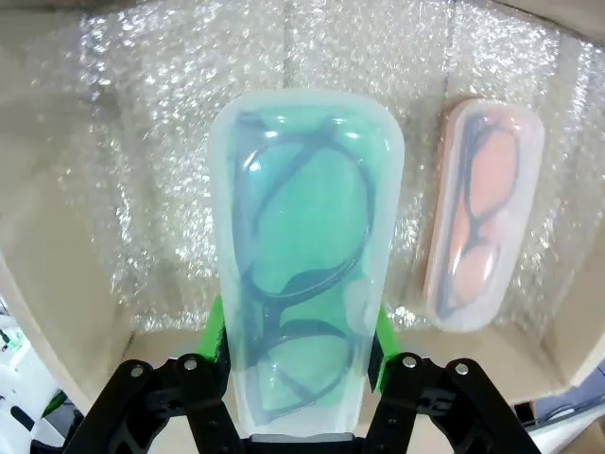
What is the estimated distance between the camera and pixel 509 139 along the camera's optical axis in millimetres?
170

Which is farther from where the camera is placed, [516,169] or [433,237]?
[433,237]

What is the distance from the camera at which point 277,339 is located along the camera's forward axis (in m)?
0.12

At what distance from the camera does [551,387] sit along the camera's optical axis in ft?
0.66

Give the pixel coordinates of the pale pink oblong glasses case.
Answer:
[482,218]

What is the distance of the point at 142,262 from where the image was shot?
0.763 ft

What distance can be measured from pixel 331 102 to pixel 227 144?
0.03 m

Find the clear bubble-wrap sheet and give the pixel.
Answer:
[143, 142]

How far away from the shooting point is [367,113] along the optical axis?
9.7 centimetres

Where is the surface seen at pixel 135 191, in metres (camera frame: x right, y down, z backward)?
(-0.111, -0.028, -0.208)

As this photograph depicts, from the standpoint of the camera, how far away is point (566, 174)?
0.615 feet

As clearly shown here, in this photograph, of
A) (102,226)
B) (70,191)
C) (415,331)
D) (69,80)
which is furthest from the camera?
(415,331)

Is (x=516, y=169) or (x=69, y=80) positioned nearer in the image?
(x=69, y=80)

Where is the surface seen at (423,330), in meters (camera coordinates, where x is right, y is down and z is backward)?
(0.096, 0.078, -0.256)

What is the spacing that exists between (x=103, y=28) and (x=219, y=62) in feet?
0.26

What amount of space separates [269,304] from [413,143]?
0.14m

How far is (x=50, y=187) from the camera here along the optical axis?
154mm

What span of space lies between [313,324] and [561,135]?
8.14 inches

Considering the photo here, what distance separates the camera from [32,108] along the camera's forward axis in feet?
0.42
